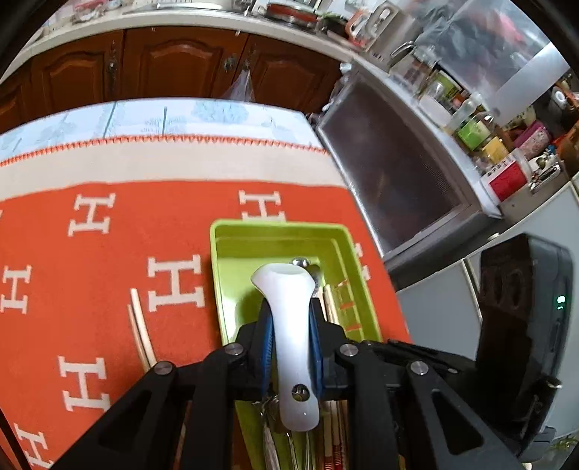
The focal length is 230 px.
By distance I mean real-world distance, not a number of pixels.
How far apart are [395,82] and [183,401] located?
2.944 ft

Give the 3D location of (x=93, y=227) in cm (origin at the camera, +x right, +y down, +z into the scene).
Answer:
(-17.5, -1.0, 15.2)

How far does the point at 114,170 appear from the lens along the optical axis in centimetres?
18.6

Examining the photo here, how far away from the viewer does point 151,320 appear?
14.3 centimetres

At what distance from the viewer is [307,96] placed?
742 mm

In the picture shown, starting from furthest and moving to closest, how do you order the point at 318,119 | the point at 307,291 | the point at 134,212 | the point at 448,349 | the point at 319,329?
the point at 318,119, the point at 448,349, the point at 134,212, the point at 307,291, the point at 319,329

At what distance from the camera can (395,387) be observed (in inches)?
2.51

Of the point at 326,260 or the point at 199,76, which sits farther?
the point at 199,76

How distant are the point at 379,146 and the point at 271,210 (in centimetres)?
51.1

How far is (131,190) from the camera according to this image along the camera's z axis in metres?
0.186

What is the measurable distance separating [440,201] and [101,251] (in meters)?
0.601

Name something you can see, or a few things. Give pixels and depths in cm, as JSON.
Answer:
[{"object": "green tray", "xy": [228, 264], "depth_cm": 18.9}, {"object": "steel appliance", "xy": [397, 173], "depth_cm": 55.8}, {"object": "white ceramic spoon", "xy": [290, 331], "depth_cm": 9.8}]

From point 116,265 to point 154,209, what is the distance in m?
0.063

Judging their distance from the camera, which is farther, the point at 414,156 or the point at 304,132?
the point at 414,156

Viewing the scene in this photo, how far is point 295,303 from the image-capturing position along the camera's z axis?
110 mm

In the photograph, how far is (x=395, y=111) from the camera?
52.6 centimetres

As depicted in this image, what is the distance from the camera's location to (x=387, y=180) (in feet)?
1.930

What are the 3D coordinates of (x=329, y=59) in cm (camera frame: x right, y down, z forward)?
(13.5, -59.8, 61.4)
